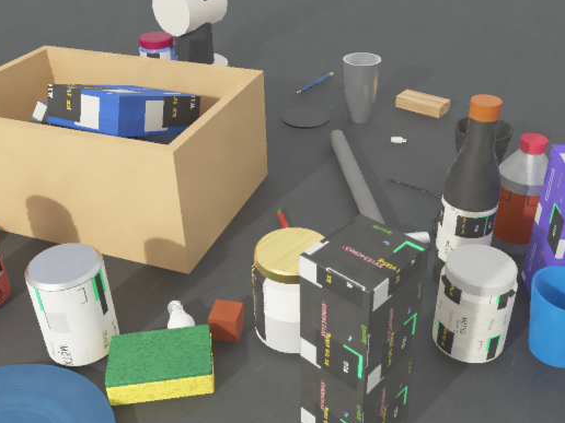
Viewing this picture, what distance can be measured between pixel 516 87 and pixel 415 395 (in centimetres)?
83.6

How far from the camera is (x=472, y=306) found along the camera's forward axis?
0.586m

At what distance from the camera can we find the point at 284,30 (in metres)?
1.589

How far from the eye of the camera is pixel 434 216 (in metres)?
0.855

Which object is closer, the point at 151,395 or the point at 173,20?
the point at 151,395

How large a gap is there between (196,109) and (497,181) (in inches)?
16.20

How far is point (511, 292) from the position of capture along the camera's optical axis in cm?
59.1

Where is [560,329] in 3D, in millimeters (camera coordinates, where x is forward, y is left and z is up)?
(592, -266, -113)

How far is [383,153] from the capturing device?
1014 millimetres

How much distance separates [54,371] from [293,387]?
0.786 ft

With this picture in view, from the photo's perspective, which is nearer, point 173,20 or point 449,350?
point 449,350

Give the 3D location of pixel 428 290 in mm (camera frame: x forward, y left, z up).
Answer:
(728, -172, -93)

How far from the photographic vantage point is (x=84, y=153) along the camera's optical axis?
0.718 metres

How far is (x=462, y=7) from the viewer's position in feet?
5.684

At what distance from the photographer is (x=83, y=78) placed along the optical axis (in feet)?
3.207

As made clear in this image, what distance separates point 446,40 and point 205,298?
3.423 ft
